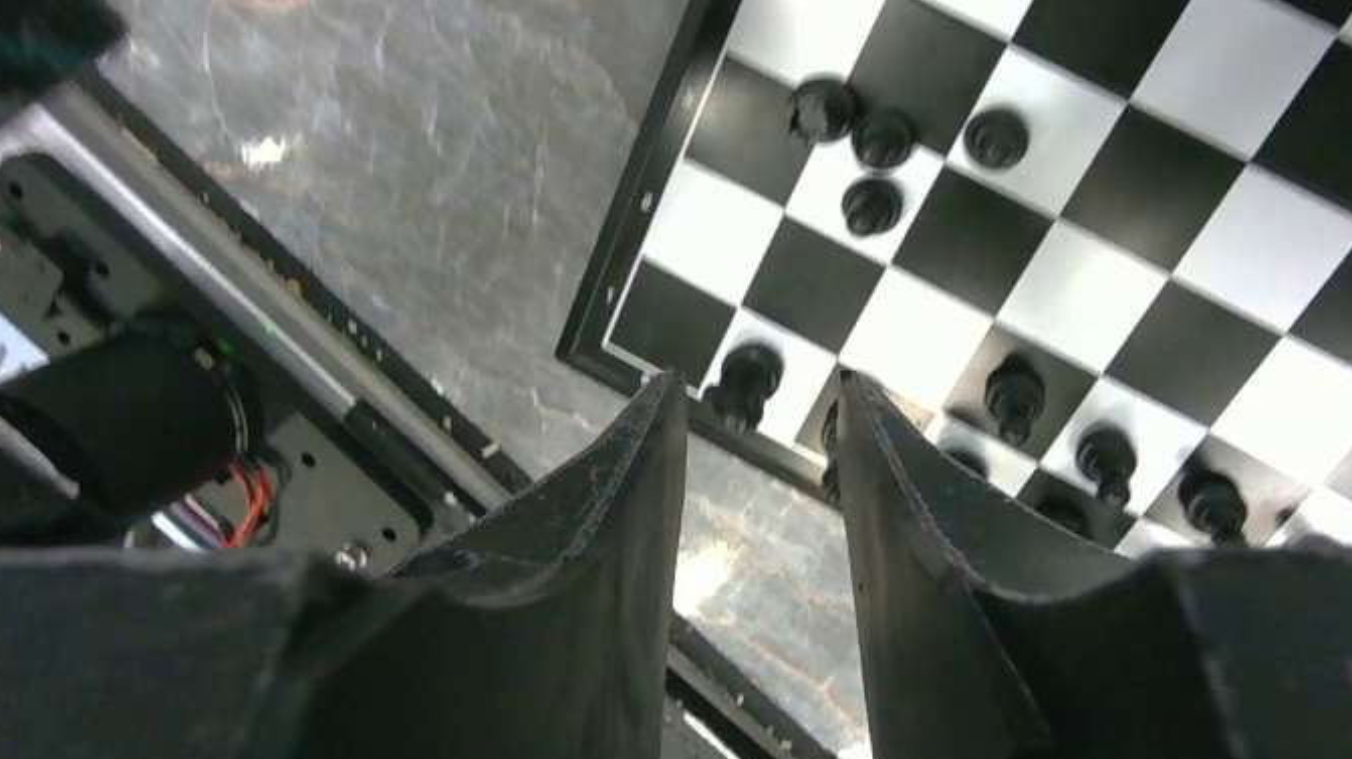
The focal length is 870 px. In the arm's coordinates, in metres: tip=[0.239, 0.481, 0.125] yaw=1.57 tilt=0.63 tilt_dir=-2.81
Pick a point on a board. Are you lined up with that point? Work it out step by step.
Board: at (1211, 149)
Where the gripper would land, going straight down: (842, 258)
Offset right in the picture ≈ 0.089 m
Offset up in the picture ≈ 0.032 m
Picture right, in the arm's axes = (cos(yaw), sin(yaw)) = (cos(1.57), sin(1.57)) = (0.001, 1.000)
Picture up, in the arm's axes = (-sin(yaw), cos(yaw)) = (-1.000, 0.001)
Move = offset right * picture right + offset up * picture up = 0.089 * (0.001, 1.000) + 0.032 * (-1.000, 0.001) = (-0.032, 0.089) m
New position = tip + move = (0.239, 0.481) + (-0.032, 0.089) = (0.207, 0.570) m
Length of the move = sqrt((-0.032)^2 + 0.089^2) = 0.095 m
Lined up (within 0.02 m)? 0.095 >= 0.02, so no
